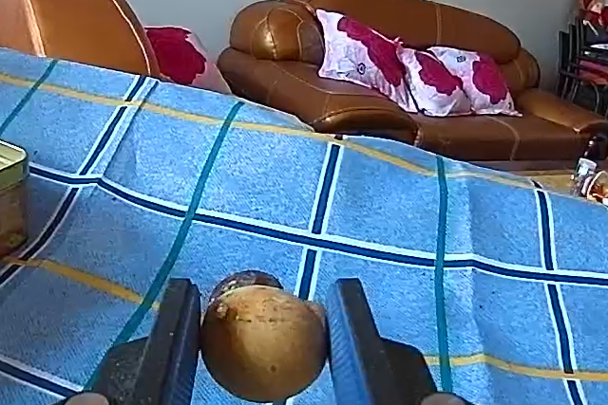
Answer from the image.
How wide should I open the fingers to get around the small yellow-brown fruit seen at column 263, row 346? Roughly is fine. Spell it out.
One inch.
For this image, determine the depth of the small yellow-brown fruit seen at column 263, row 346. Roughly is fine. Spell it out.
Four inches.
